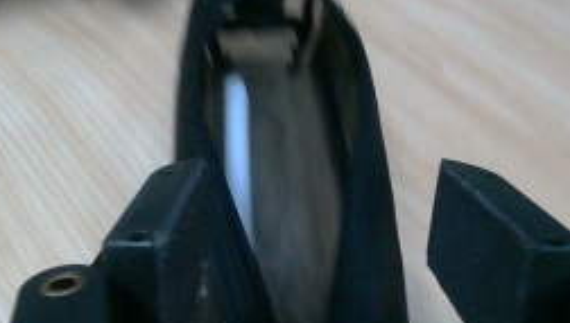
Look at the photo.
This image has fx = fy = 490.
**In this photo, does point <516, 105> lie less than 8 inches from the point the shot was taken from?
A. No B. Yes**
A

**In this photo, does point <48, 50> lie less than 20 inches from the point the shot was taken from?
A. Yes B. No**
A

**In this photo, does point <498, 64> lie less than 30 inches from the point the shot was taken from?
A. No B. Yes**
B

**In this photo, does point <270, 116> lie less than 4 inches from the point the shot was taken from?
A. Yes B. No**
B

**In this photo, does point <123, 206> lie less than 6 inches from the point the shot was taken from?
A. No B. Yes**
A

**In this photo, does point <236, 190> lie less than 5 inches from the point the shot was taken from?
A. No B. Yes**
A

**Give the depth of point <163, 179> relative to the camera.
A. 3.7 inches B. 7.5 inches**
A

